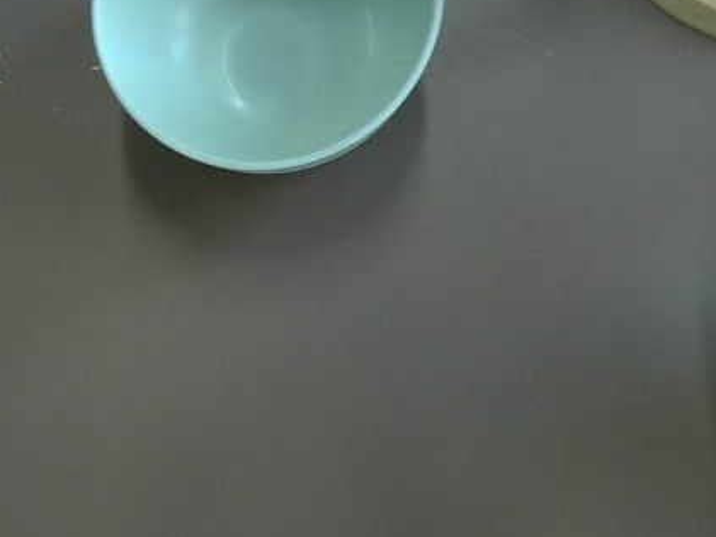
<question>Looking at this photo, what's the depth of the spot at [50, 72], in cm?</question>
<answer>Around 37.4 cm.</answer>
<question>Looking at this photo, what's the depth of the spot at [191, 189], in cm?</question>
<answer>Around 36.3 cm.</answer>
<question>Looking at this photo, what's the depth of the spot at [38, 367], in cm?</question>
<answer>Around 35.3 cm.</answer>
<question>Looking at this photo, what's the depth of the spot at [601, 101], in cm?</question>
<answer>Around 36.1 cm.</answer>
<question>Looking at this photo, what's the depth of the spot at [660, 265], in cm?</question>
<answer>Around 34.9 cm.</answer>
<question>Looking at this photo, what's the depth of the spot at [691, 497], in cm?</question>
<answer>Around 33.5 cm.</answer>
